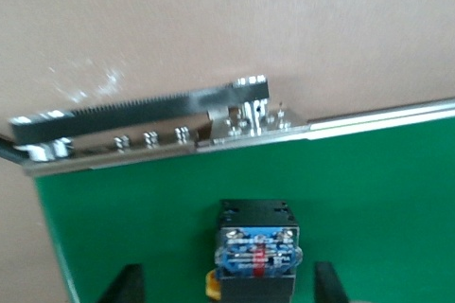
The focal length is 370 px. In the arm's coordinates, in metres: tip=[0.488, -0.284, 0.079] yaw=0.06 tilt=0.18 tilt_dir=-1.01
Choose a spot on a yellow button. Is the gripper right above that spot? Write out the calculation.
Yellow button: at (214, 287)
Going straight down, the gripper lands at: (229, 277)
Error right in the picture: about -0.007 m
Error up in the picture: about -0.006 m
Picture right, in the arm's axes = (cos(yaw), sin(yaw)) = (cos(0.06), sin(0.06)) = (0.998, 0.060)
Picture up, in the arm's axes = (-sin(yaw), cos(yaw)) = (-0.060, 0.998)
Move = error right * picture right + error up * picture up = -0.007 * (0.998, 0.060) + (-0.006) * (-0.060, 0.998) = (-0.007, -0.006) m
Goal = tip + move = (0.488, -0.284) + (-0.007, -0.006) = (0.481, -0.290) m
Length of the move = sqrt((-0.007)^2 + (-0.006)^2) = 0.009 m
Lined up (within 0.02 m)? 0.009 < 0.02, so yes
